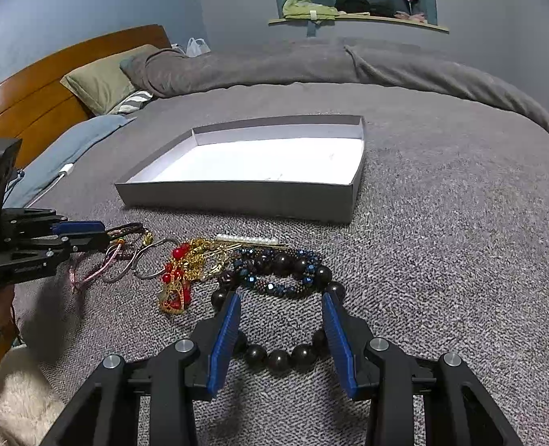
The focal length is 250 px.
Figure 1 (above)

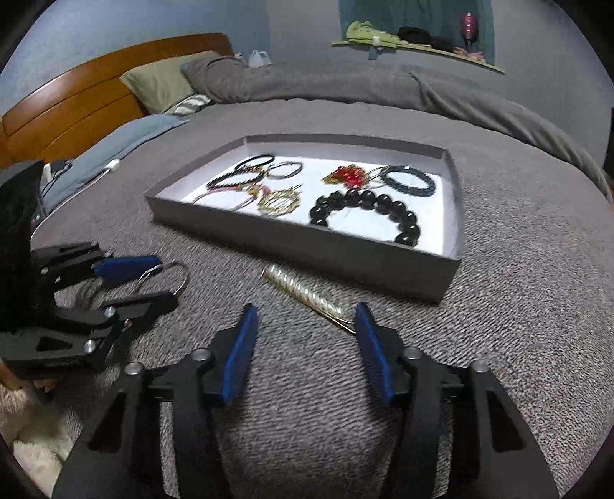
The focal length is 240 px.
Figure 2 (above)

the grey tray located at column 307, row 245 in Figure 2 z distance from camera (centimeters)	14.0
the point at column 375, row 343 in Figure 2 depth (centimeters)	8.7
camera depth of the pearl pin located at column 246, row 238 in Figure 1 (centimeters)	19.9
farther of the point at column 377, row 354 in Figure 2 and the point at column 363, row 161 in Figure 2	point at column 363, row 161 in Figure 2
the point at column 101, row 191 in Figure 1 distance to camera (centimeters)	36.7
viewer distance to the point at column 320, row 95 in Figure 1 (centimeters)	55.9
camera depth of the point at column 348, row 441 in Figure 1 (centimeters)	9.1
